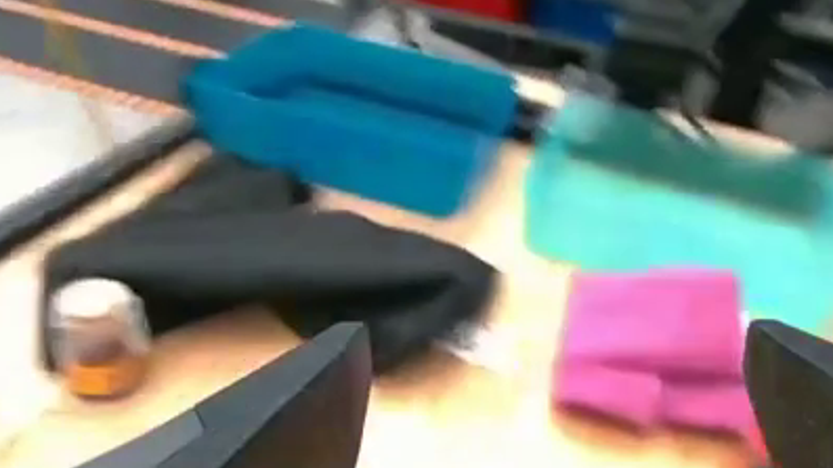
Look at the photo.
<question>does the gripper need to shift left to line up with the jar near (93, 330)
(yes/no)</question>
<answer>Yes.</answer>
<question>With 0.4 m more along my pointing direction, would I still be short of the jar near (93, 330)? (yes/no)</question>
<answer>No.</answer>
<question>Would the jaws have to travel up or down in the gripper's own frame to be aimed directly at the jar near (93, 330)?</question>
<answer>Down.</answer>
